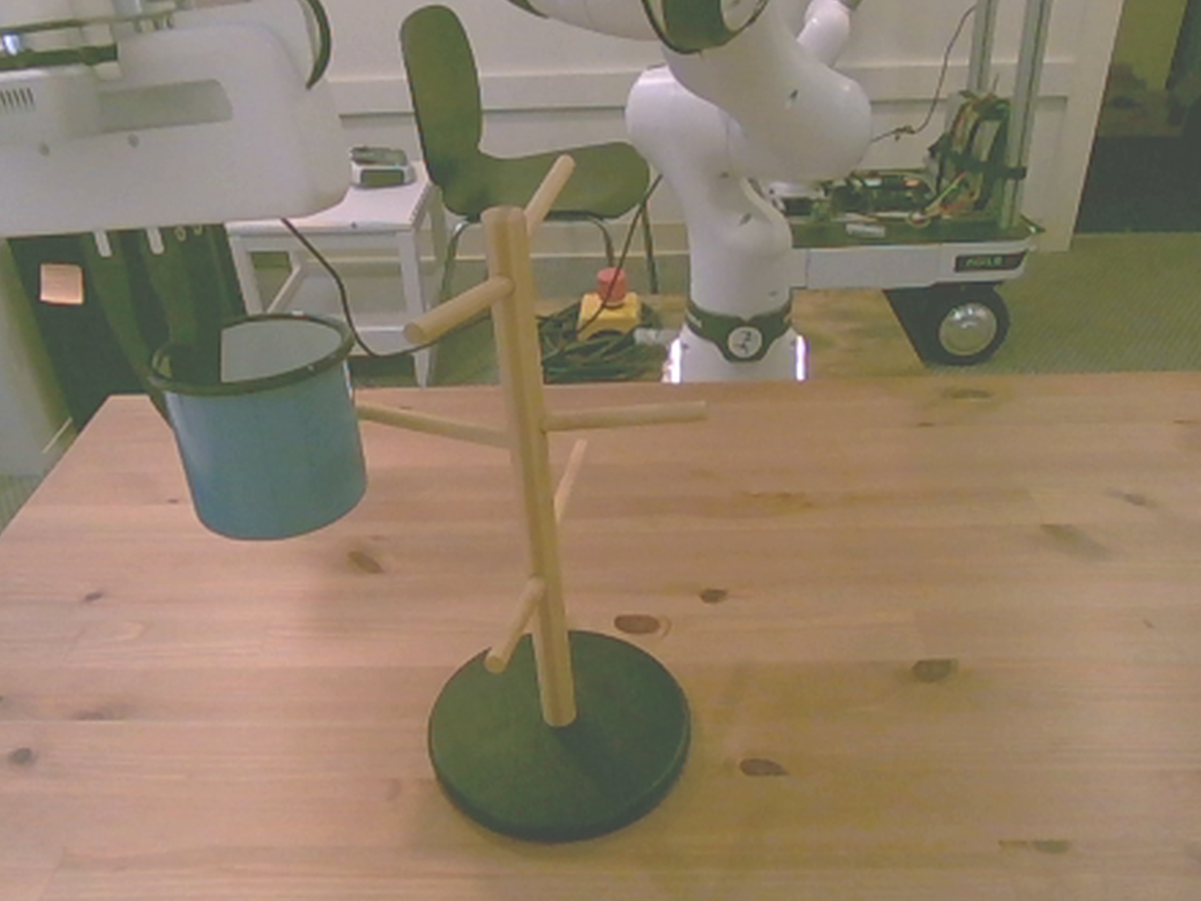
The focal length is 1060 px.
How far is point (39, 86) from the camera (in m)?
0.423
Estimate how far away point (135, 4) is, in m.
0.395
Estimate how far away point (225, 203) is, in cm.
41.8
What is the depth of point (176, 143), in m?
0.413
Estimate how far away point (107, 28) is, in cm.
40.2
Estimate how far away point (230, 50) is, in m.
0.389
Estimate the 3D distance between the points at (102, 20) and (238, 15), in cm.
5.8
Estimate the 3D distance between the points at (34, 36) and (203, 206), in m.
0.083
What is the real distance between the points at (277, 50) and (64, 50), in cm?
9.3
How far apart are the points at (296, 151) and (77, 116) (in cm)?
9.9
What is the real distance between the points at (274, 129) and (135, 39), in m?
0.063
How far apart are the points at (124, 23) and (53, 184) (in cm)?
7.8
